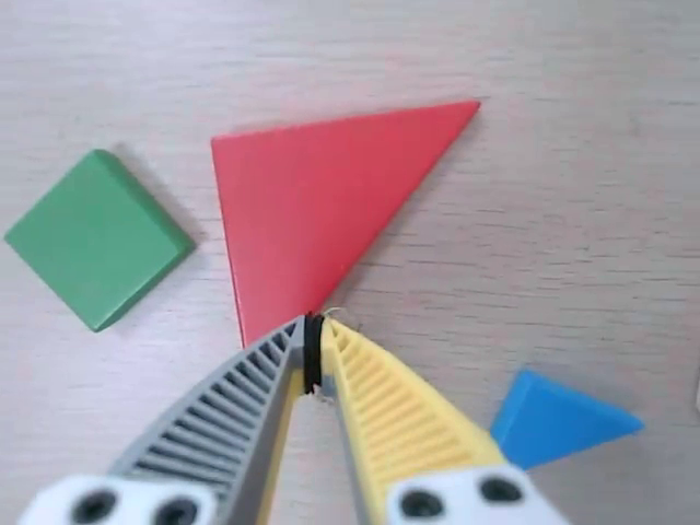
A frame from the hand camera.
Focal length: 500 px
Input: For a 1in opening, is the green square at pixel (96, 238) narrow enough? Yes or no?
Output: No.
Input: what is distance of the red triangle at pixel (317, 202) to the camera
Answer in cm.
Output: 13.2cm from the camera.
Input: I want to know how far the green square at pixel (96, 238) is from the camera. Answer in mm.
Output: 133mm, roughly.
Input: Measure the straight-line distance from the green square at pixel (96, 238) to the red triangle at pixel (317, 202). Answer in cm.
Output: That's roughly 6.0cm.
